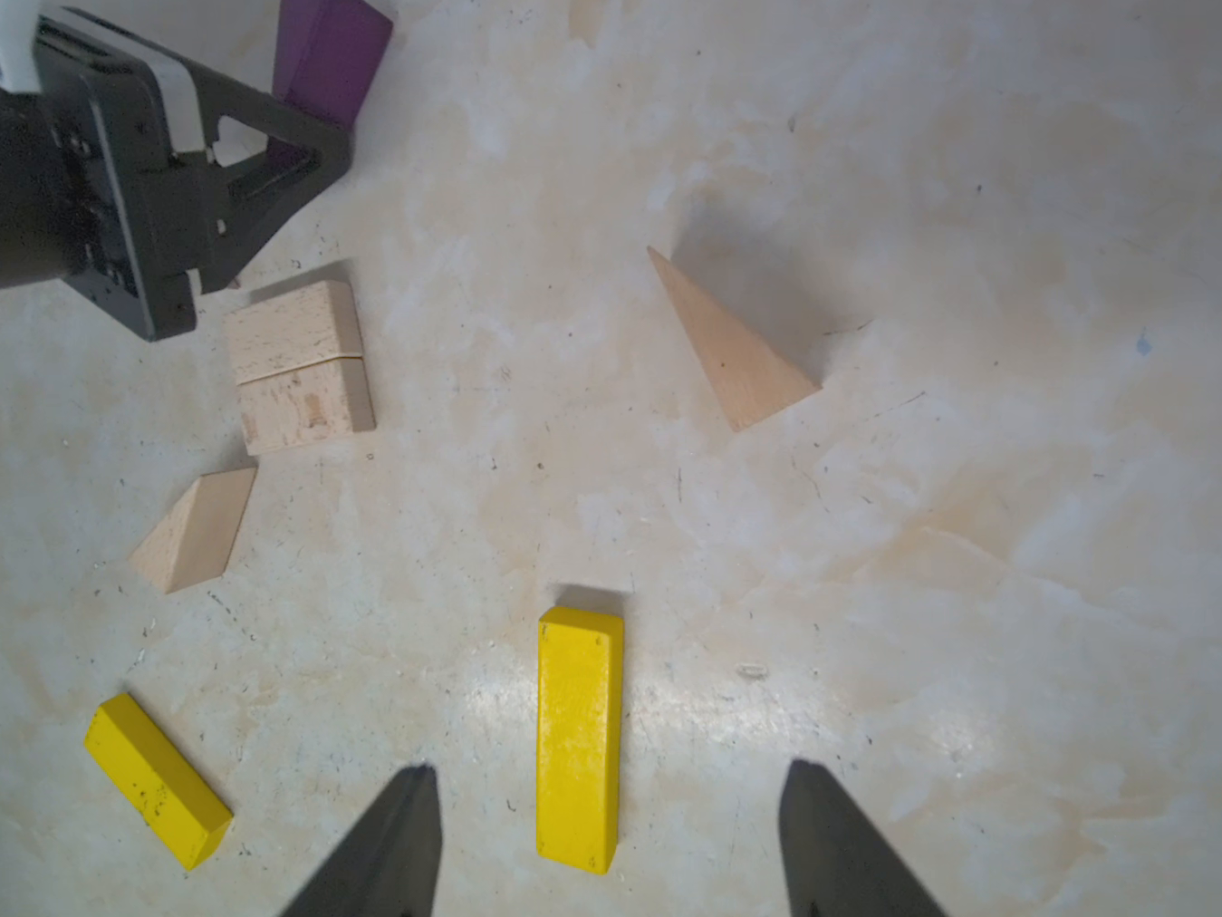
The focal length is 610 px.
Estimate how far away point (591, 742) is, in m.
0.223
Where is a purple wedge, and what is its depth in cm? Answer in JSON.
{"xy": [331, 58], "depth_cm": 22.7}
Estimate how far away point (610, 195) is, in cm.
21.5
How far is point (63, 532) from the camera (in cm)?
34.6
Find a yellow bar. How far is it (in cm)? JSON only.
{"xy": [579, 741], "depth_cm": 22.5}
